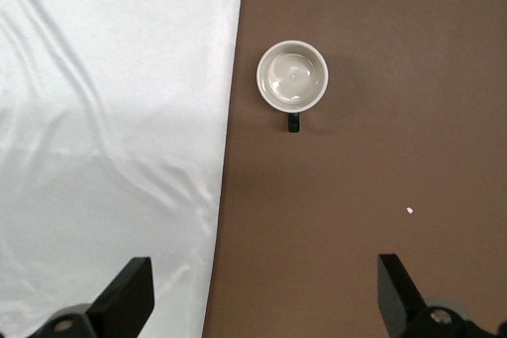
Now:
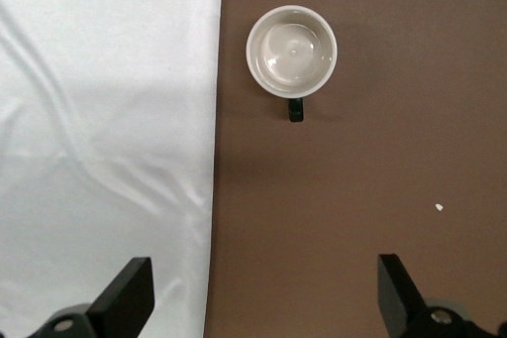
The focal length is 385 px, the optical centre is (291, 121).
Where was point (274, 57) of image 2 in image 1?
[277, 80]
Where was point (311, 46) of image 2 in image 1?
[308, 72]
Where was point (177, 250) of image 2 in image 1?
[187, 239]
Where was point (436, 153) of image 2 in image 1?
[407, 164]
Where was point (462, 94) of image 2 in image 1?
[430, 116]
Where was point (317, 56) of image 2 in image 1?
[312, 80]
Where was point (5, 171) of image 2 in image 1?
[46, 166]
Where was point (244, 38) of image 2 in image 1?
[254, 63]
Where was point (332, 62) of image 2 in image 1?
[323, 86]
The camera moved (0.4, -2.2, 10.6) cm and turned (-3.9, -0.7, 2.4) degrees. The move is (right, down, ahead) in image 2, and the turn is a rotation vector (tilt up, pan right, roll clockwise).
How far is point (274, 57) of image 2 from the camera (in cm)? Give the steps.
In image 1: (277, 80)
Lens distortion: small
With the camera's turn undone = (277, 80) rotated by (3.9, 0.7, -2.4) degrees = (279, 54)
Shift in x = 279 - 274 = 5 px, too small to triangulate
Depth ≈ 48.5 cm
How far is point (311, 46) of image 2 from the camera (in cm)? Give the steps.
In image 1: (308, 72)
Lens distortion: small
With the camera's turn undone = (308, 72) rotated by (3.9, 0.7, -2.4) degrees = (310, 44)
Shift in y = 44 - 46 = -2 px, too small to triangulate
Depth ≈ 48.0 cm
